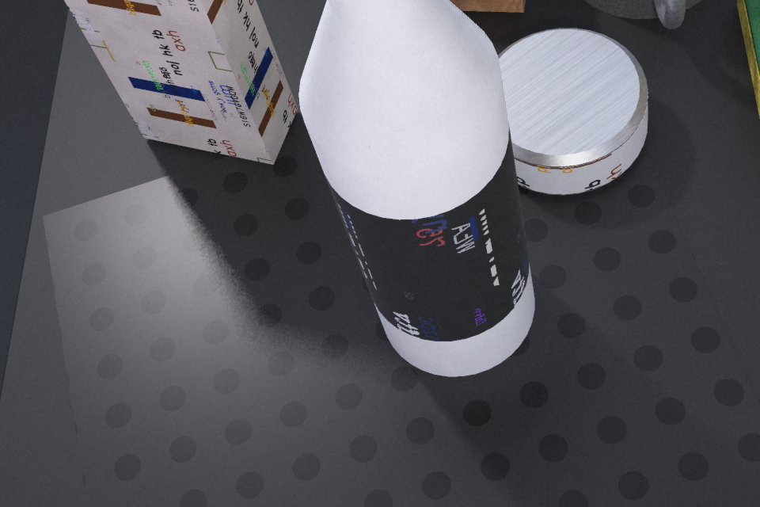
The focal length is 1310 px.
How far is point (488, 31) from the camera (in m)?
0.728
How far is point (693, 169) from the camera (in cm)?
66.4
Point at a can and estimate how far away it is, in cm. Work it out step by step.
Location: (573, 109)
Edges: (565, 27), (591, 190)
Size in the image = √((591 - 565)² + (190 - 27)²) = 165 px
Physical size ≈ 8.6 cm
Distance from the camera = focal length × physical size / size in the image = 1310 × 8.6 / 165 = 68.3 cm
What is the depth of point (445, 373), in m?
0.627
